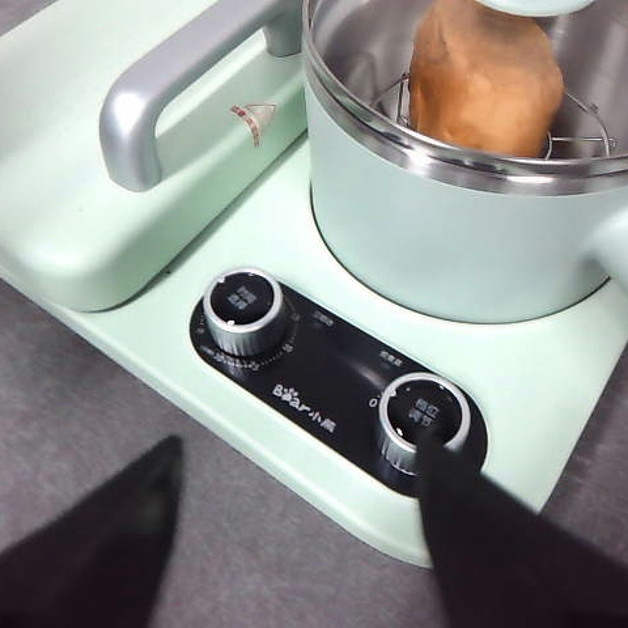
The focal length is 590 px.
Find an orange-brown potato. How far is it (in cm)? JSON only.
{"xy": [487, 84], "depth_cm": 21.4}
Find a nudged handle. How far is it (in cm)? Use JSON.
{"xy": [173, 66], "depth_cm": 24.4}
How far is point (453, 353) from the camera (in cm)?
24.6
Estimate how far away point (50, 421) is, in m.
0.299
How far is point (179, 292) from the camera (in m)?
0.269
